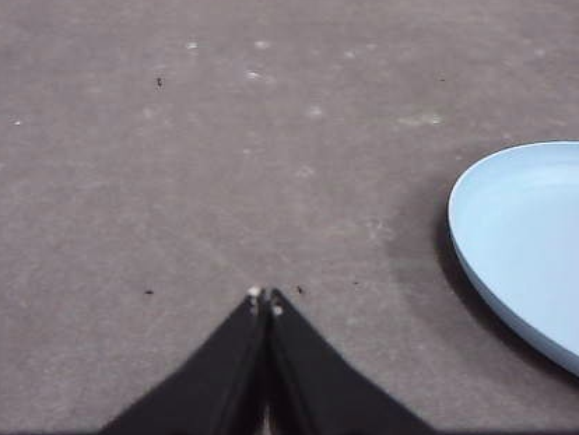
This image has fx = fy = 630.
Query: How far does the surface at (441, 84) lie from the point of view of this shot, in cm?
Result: 52.9
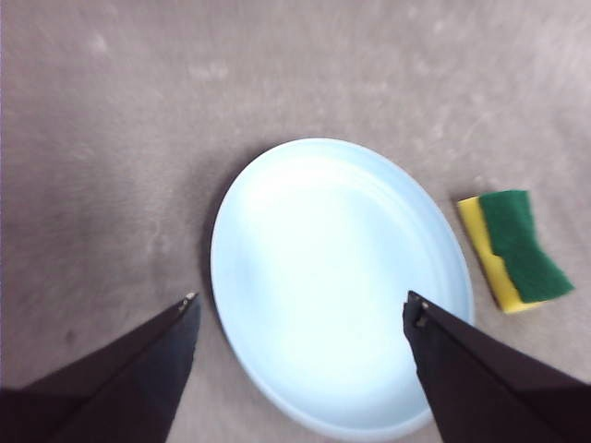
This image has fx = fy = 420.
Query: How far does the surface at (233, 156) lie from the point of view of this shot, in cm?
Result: 31.2
